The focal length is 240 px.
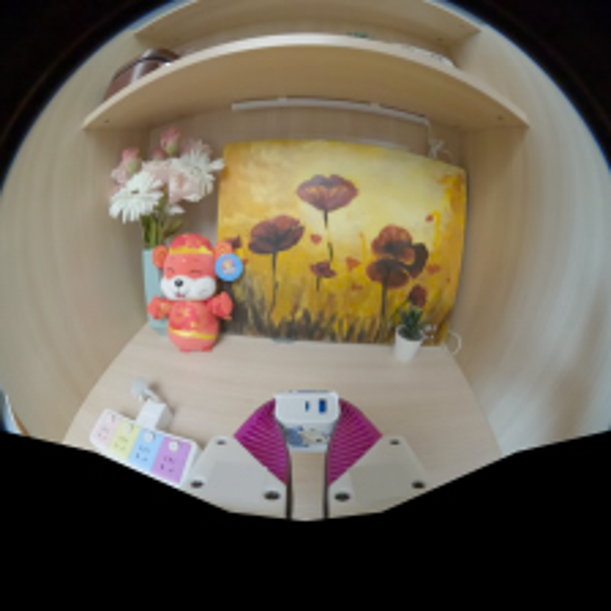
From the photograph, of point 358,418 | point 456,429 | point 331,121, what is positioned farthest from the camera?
point 331,121

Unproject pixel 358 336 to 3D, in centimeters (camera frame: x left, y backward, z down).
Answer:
(-10.7, -47.7, 6.6)

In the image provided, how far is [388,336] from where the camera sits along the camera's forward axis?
1.560 feet

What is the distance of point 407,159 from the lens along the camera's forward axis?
357 mm

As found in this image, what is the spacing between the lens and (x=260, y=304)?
462 millimetres

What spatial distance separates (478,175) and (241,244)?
495 millimetres

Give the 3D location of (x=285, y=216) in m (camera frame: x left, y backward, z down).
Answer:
(0.038, -0.410, -0.158)

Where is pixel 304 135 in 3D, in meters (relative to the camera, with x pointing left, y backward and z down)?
(0.004, -0.386, -0.337)

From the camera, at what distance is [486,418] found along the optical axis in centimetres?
28.6

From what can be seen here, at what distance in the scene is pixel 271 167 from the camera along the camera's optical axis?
15.08 inches

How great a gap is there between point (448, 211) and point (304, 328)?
1.243 ft

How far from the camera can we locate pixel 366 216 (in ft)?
1.319

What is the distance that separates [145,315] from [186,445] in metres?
0.416

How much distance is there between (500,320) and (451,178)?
0.286 meters

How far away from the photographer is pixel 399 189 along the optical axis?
380 millimetres

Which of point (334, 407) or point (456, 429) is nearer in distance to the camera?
point (334, 407)

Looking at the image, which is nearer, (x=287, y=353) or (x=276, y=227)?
(x=276, y=227)

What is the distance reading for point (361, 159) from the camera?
1.204 ft

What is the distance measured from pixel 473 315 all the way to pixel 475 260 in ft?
0.354

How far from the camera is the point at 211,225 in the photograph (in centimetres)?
46.9

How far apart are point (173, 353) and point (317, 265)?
1.120 feet

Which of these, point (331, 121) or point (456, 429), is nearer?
point (456, 429)

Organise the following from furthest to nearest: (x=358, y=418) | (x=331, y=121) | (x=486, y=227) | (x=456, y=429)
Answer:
1. (x=331, y=121)
2. (x=486, y=227)
3. (x=456, y=429)
4. (x=358, y=418)
